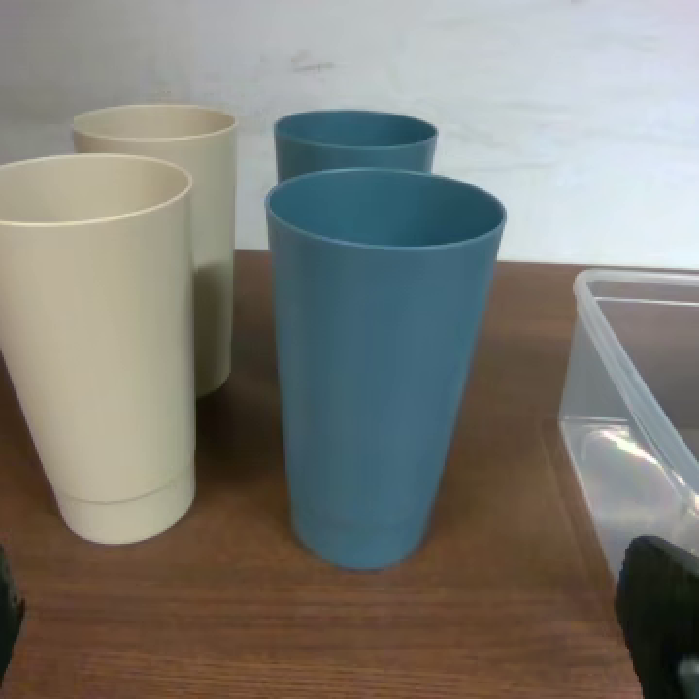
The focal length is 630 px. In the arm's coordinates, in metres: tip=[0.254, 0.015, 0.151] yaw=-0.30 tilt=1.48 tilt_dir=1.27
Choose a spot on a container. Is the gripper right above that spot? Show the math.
Container: pixel (692, 340)
Spot straight below the gripper: below the picture
Offset right in the picture ≈ 0.216 m
Offset up in the picture ≈ 0.251 m
Picture right, in the arm's axes = (cos(yaw), sin(yaw)) = (cos(-0.30), sin(-0.30)) = (0.955, -0.296)
Picture up, in the arm's axes = (-sin(yaw), cos(yaw)) = (0.296, 0.955)
Move = offset right · picture right + offset up · picture up = 0.216 · (0.955, -0.296) + 0.251 · (0.296, 0.955) = (0.281, 0.176) m
New position = tip + move = (0.254, 0.015) + (0.281, 0.176) = (0.535, 0.191) m
Distance to move = √(0.281² + 0.176²) = 0.332 m
Lined up (within 0.02 m)? 0.332 ≥ 0.02, so no
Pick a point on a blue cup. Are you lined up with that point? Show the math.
Blue cup: pixel (385, 404)
Spot straight below the gripper: below the picture
Offset right in the picture ≈ 0.025 m
Offset up in the picture ≈ 0.128 m
Picture right, in the arm's axes = (cos(yaw), sin(yaw)) = (cos(-0.30), sin(-0.30)) = (0.955, -0.296)
Picture up, in the arm's axes = (-sin(yaw), cos(yaw)) = (0.296, 0.955)
Move = offset right · picture right + offset up · picture up = 0.025 · (0.955, -0.296) + 0.128 · (0.296, 0.955) = (0.062, 0.115) m
New position = tip + move = (0.254, 0.015) + (0.062, 0.115) = (0.316, 0.130) m
Distance to move = √(0.062² + 0.115²) = 0.131 m
Lined up (within 0.02 m)? 0.131 ≥ 0.02, so no
